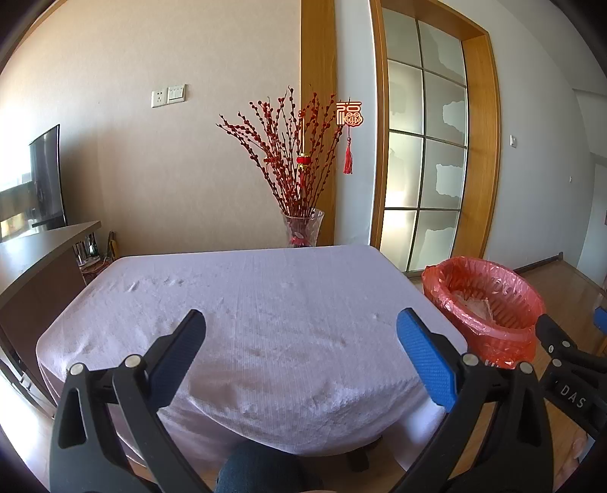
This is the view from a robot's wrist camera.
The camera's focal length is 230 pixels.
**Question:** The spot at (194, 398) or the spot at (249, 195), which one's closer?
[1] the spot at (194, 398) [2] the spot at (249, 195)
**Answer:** [1]

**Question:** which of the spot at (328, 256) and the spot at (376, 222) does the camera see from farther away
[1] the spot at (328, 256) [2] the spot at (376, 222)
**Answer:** [2]

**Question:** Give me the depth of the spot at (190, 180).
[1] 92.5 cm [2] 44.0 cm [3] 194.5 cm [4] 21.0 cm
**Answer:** [1]

